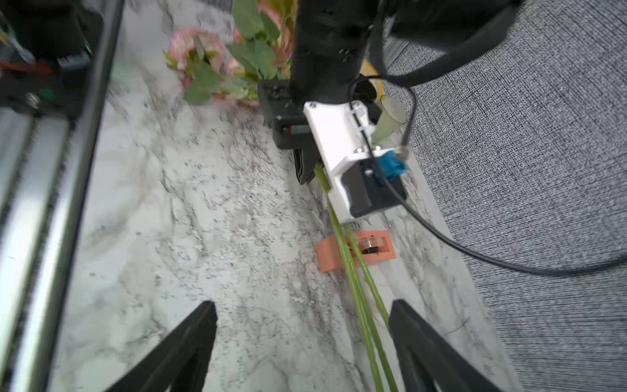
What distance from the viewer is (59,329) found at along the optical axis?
19.5cm

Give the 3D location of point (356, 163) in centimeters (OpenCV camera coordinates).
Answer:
(3.3, -1.7, 14.6)

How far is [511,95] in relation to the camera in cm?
52.3

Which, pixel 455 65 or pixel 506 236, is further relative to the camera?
pixel 506 236

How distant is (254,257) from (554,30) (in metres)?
0.749

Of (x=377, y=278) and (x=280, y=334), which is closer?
(x=280, y=334)

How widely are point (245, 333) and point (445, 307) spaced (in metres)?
0.415

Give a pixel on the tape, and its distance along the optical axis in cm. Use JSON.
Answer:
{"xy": [379, 252], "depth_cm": 35.0}

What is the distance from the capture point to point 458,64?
12.6 cm

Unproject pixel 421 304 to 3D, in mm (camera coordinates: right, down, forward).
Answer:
(223, 205, 423)

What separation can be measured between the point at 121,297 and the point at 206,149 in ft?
0.676

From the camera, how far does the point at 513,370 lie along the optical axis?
46.5cm

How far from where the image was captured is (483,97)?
0.568 metres

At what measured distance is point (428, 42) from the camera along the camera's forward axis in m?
0.127

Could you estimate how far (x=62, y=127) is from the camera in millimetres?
263

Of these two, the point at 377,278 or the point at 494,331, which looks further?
the point at 494,331

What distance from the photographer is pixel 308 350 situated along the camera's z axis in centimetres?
28.9

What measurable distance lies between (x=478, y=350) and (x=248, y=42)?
0.668m
